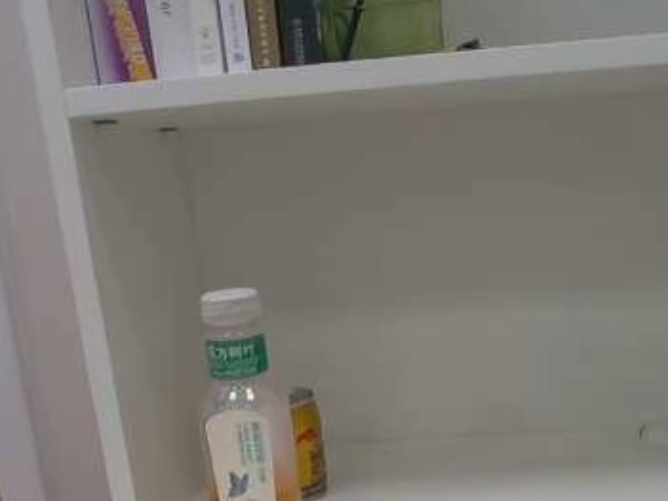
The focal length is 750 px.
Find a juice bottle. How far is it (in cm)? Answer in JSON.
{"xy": [250, 465], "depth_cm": 51.2}
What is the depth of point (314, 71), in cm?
46.9
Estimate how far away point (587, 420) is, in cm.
77.1
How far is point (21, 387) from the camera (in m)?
0.787
